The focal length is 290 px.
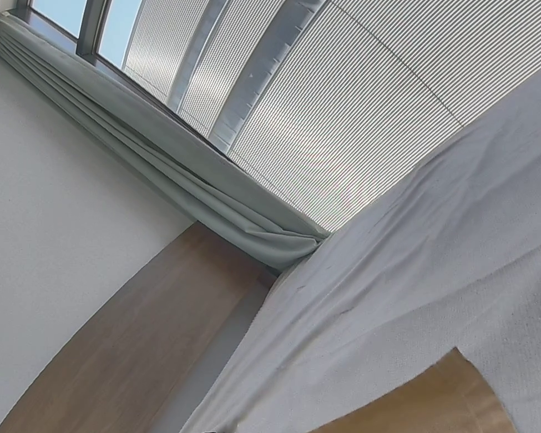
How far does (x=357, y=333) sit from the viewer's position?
1.196ft

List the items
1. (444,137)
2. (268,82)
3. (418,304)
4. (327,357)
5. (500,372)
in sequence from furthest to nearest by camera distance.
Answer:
(268,82)
(444,137)
(327,357)
(418,304)
(500,372)

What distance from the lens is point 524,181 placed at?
0.288 meters

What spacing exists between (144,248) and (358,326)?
3.489 feet

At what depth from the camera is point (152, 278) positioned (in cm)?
109.9

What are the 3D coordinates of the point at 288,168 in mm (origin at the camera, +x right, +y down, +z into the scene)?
(71, -193, 1181)

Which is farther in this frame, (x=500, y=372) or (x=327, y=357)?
(x=327, y=357)

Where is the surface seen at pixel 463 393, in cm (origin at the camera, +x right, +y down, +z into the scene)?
(13.3, 11.6, 14.4)

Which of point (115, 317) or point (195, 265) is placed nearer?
point (115, 317)

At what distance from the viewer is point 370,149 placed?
102.4 centimetres

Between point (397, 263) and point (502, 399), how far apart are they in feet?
1.034

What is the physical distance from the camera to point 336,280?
620mm

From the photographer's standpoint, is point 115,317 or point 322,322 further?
point 115,317

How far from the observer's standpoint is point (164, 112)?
1294 mm

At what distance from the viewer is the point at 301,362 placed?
17.21 inches

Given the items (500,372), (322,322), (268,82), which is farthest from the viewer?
(268,82)

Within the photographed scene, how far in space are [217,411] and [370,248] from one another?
0.535 m

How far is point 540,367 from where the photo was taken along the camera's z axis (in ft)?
0.382

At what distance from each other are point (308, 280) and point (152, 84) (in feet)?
3.851

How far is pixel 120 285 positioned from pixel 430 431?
115.1 cm

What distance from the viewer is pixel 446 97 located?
2.762ft

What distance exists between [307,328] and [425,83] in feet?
2.804

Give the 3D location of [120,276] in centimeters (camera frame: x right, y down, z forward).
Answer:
(-60.1, 20.9, 107.4)
